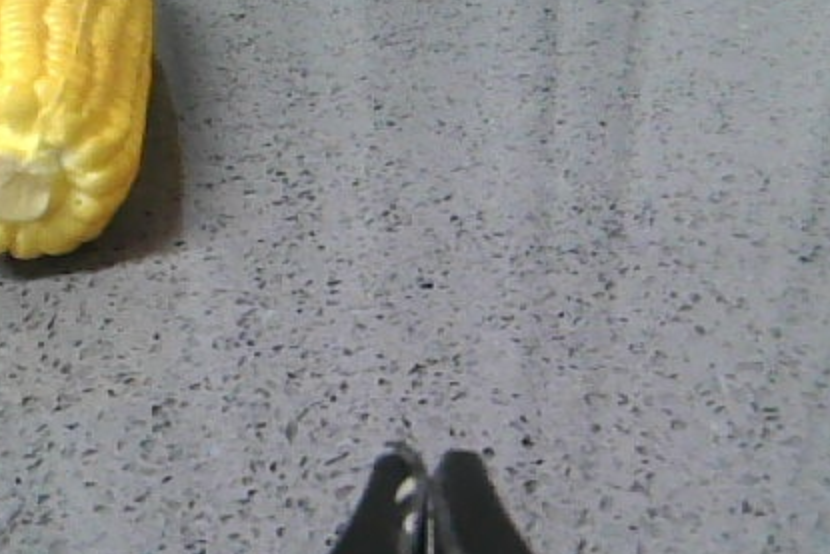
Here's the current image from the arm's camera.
up/down in my cam frame to face the corn at <31, 71>
Answer in JSON.
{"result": "up"}
lateral delta fingertips to the corn at <31, 71>
(Unit: cm) Answer in JSON. Positive means right.
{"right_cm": -7.9}
How far forward until the jaws are level with the corn at <31, 71>, in cm? Answer in JSON.
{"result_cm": 10.4}
